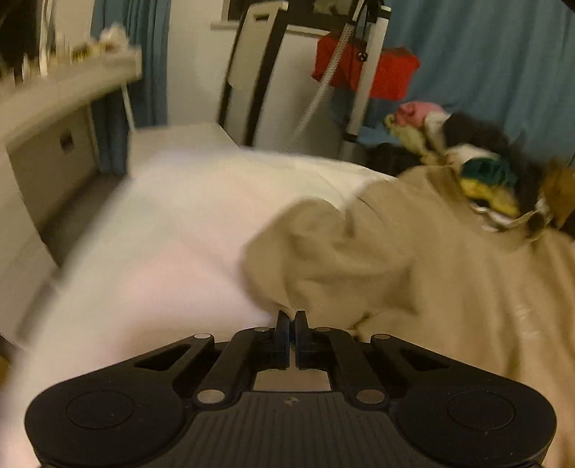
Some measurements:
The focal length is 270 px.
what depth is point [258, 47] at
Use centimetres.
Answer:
Around 74.3 centimetres
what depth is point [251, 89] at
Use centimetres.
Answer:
Around 80.7 centimetres
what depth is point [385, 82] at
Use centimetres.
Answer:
Around 83.3 centimetres
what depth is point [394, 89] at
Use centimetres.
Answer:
Around 84.1 centimetres
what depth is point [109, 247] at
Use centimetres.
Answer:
Around 21.6 centimetres
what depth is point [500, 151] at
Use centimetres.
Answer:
Around 83.0 centimetres
